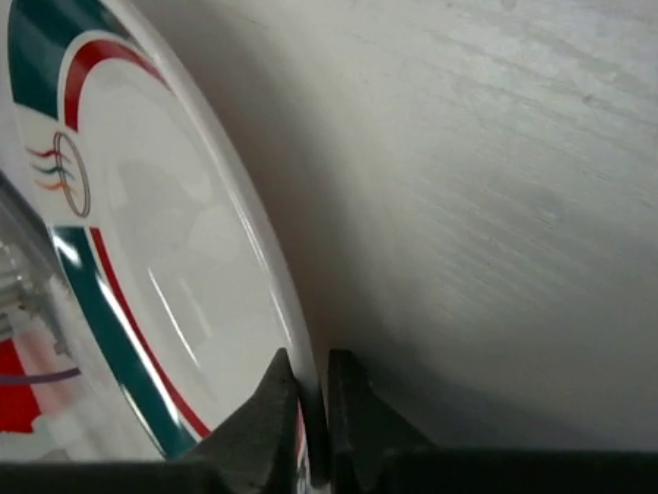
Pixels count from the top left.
What's nearer the camera in this picture, the spot at <93, 62> or the spot at <331, 25>? It's the spot at <331, 25>.
Estimate how far from the lens the spot at <336, 195> is. (in centimetres) Roughly 12.4 cm.
Tell me the distance from the camera to the spot at <160, 361>. (in centimetres) Depth: 24.9 cm.
Please report the distance between the lens and the spot at <509, 68>. (in centimetres) That's 8.2 cm.
Now find how far the spot at <160, 361> is from the spot at <336, 195>. (in centimetres) approx 15.9 cm
Pick the nearer of the spot at <131, 452> and the spot at <353, 213>. The spot at <353, 213>, I think.
